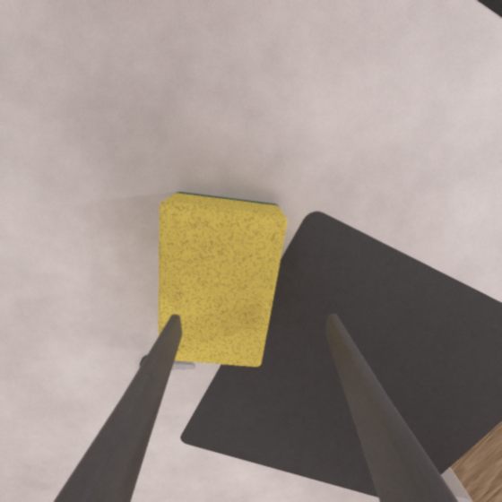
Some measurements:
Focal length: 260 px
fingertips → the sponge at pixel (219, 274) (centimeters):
3.6
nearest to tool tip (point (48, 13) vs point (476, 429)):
point (48, 13)
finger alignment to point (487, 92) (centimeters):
right by 14.3, up by 11.8
